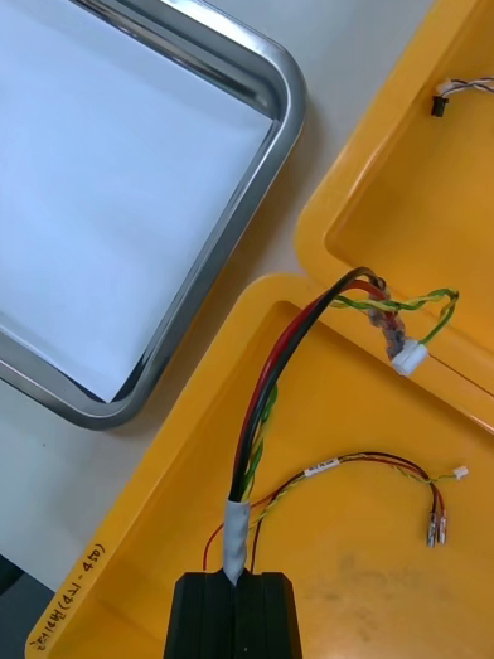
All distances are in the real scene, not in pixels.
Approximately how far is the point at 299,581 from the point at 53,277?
10.64 inches

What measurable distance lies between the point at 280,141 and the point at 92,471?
257 millimetres

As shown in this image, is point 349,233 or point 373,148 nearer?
point 373,148

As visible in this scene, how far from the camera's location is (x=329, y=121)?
0.999 feet

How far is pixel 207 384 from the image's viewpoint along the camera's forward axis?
266 mm

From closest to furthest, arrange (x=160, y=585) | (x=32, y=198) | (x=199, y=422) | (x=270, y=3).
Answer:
(x=199, y=422)
(x=270, y=3)
(x=32, y=198)
(x=160, y=585)

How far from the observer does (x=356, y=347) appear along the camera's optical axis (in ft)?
1.04

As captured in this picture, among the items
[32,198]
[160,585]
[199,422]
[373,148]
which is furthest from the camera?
[160,585]

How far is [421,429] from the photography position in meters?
0.32

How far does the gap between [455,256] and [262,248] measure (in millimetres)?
117

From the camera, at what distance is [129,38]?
31.1cm

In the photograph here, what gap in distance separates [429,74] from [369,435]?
0.21m

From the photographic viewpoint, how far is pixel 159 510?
349 millimetres

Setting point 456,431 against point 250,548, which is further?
point 250,548

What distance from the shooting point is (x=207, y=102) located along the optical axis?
0.31m

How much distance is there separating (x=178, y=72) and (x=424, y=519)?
326 millimetres

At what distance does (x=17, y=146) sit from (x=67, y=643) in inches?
13.01

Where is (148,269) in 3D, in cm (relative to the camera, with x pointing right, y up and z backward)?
(-6.5, 3.9, -32.6)

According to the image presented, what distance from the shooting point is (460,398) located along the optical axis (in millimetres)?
250

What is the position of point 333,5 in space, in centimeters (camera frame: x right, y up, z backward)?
(5.0, 19.0, -29.6)

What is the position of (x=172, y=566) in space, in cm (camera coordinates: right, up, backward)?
(-5.5, -17.3, -35.4)

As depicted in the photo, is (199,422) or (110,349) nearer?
(199,422)

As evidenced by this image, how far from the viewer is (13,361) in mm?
327
